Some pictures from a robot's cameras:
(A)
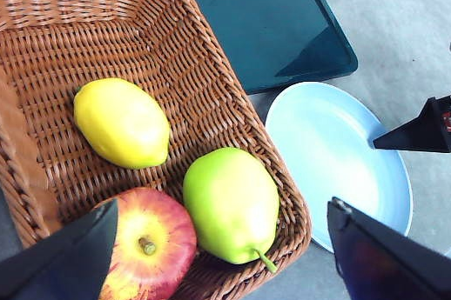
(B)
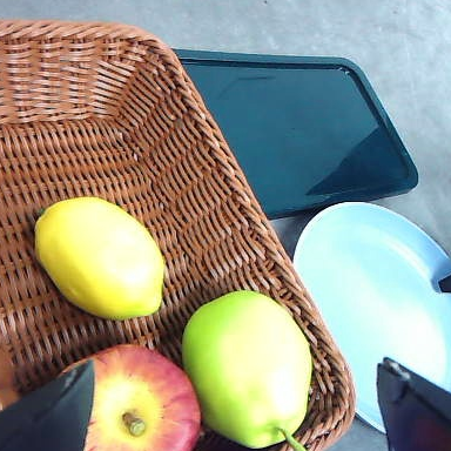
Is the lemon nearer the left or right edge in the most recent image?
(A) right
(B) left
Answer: B
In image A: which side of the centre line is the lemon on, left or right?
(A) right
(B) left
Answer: B
